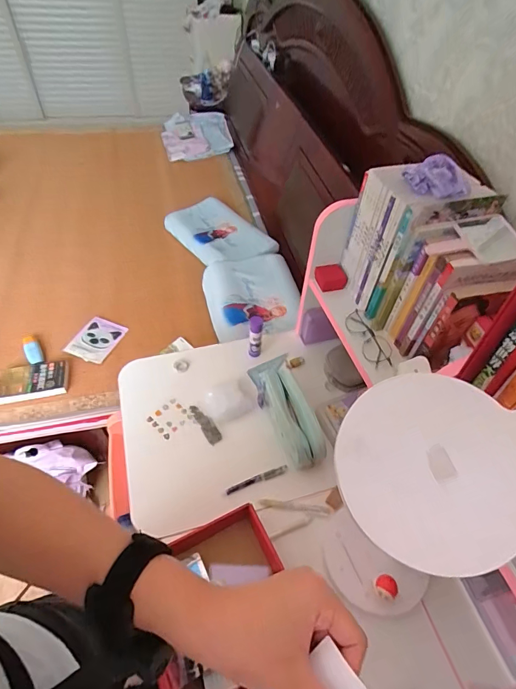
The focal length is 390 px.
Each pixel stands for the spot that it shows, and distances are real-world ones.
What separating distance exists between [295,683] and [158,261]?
1482 mm

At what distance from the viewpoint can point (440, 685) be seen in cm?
55.9

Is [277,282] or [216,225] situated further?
[216,225]

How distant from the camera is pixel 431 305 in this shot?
61.8 centimetres

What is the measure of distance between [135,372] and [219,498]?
34.7 cm

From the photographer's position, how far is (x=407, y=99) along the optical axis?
3.756 ft

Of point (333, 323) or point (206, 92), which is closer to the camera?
point (333, 323)

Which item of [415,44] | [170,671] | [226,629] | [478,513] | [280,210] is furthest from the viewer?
[280,210]

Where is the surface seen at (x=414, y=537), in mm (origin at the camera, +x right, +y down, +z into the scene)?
(121, 149, 299)

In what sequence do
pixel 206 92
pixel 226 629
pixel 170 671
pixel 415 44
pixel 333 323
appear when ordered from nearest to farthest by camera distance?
pixel 226 629 → pixel 170 671 → pixel 333 323 → pixel 415 44 → pixel 206 92

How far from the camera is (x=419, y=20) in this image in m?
1.027

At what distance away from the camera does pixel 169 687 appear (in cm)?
51.3

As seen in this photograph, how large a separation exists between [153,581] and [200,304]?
134.2 centimetres

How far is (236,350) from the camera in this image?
92.7 centimetres

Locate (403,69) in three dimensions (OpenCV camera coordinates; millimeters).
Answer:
(412, -777, 1121)

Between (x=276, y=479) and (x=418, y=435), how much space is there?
0.464m

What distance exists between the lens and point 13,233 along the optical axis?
151.1 cm

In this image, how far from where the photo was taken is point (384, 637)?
23.17 inches

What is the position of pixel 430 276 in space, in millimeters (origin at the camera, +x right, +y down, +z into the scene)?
(270, -106, 615)

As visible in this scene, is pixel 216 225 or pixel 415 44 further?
pixel 216 225

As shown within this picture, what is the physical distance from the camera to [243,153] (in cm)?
204.5

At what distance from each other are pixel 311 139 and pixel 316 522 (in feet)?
3.731

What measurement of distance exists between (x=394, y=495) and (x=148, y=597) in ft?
0.646
